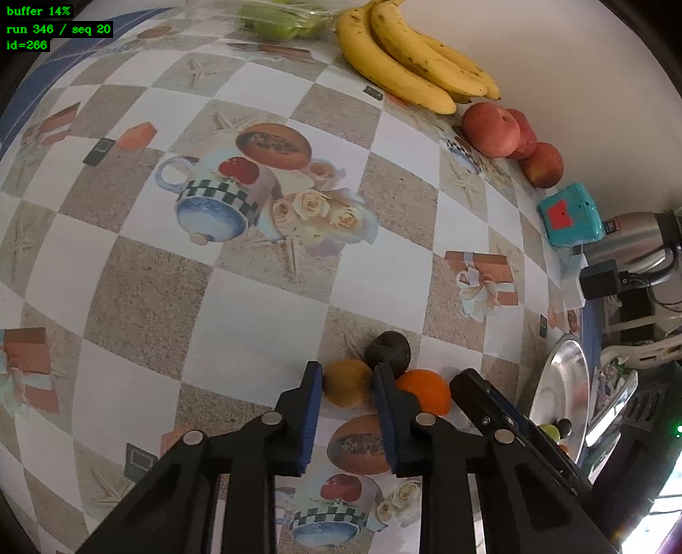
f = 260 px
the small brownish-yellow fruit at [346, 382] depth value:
5 in
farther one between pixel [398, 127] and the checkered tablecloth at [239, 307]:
pixel [398, 127]
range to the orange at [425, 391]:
5 in
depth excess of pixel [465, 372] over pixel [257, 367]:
1 in
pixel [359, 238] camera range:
6 in
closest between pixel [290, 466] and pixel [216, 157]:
pixel [290, 466]
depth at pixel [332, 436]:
5 in
